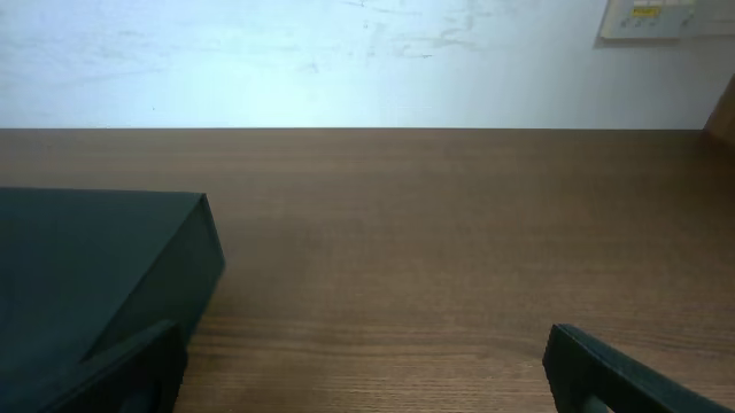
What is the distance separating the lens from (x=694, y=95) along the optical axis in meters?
0.60

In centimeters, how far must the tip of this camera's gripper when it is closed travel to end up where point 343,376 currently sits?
18.6

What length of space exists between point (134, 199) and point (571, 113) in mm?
633

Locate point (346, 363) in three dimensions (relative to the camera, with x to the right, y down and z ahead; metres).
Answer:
(-0.013, 0.114, 0.268)

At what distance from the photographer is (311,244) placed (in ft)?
1.23

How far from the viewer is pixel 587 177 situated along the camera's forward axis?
489 mm

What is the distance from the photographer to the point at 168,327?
0.291 ft

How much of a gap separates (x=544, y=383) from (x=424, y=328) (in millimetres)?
90

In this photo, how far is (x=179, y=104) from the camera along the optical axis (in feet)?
1.98

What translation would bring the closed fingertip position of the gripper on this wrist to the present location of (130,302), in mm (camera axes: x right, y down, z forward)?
(-134, 21, 118)

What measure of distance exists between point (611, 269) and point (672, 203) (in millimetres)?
174

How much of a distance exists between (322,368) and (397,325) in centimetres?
6.8

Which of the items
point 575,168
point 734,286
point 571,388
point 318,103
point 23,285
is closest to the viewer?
point 571,388

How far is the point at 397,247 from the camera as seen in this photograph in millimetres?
372

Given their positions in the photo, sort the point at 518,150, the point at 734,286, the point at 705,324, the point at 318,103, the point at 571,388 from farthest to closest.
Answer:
the point at 318,103 > the point at 518,150 > the point at 734,286 > the point at 705,324 > the point at 571,388

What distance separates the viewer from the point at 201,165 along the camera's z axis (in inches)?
20.15

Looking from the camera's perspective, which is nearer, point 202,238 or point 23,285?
point 23,285

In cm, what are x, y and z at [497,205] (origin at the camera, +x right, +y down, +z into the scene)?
(15.5, 0.1, 43.2)

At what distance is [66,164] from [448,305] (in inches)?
21.50

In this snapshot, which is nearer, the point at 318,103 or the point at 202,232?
the point at 202,232

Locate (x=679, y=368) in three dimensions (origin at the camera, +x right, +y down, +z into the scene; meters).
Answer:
(0.225, 0.117, 0.264)

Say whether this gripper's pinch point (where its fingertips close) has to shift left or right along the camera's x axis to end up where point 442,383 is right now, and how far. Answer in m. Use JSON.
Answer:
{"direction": "right", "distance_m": 0.054}

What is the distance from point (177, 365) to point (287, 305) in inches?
8.84

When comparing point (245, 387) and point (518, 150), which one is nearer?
point (245, 387)

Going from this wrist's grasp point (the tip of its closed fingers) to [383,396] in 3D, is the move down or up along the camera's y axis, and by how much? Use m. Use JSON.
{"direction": "down", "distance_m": 0.093}

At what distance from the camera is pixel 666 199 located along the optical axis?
445 mm

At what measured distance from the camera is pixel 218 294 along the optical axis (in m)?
0.32
